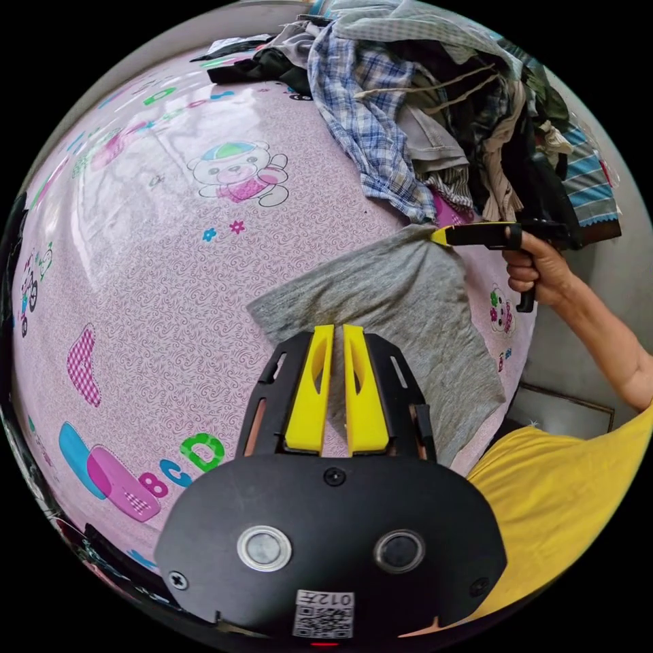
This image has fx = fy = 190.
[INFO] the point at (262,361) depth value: 21 cm
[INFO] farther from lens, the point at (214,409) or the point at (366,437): the point at (214,409)
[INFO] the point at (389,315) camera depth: 23 cm
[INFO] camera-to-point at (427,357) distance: 26 cm
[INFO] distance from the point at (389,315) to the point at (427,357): 9 cm
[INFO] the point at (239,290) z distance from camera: 20 cm
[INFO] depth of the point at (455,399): 28 cm
